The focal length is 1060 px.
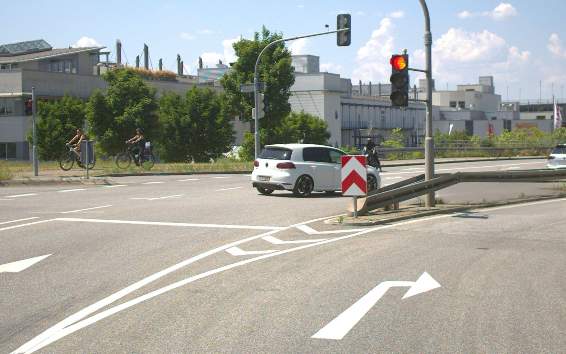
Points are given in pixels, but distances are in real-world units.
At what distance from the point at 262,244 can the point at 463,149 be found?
62.4 metres

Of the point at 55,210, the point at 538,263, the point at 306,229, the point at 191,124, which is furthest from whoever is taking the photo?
the point at 191,124

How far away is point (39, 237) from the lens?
15729 mm

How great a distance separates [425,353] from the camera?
7.99 metres

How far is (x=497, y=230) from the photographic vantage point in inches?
771

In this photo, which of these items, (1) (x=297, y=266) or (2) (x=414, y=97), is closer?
(1) (x=297, y=266)

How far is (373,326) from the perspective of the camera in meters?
9.23

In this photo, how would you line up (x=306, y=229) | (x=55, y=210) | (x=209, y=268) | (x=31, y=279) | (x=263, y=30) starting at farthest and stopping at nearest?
1. (x=263, y=30)
2. (x=55, y=210)
3. (x=306, y=229)
4. (x=209, y=268)
5. (x=31, y=279)

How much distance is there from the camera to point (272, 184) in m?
28.9

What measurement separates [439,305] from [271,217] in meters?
10.5

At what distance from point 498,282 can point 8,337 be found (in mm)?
6177

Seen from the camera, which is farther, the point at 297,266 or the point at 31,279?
the point at 297,266

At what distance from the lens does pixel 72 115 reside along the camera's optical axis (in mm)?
72405

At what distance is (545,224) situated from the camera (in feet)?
70.2

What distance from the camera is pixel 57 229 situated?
1711 centimetres

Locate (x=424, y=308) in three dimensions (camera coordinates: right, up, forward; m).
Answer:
(1.36, -1.26, 10.23)

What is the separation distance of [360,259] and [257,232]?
3.57 meters

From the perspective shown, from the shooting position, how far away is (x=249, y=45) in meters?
63.4

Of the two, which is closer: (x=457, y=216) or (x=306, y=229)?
(x=306, y=229)

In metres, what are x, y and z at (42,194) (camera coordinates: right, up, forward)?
(-6.04, -0.43, 26.68)

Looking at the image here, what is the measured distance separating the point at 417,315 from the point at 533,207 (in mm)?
17296

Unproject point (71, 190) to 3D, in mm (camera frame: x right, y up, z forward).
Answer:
(-5785, -365, 28979)

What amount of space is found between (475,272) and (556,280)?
1068 mm
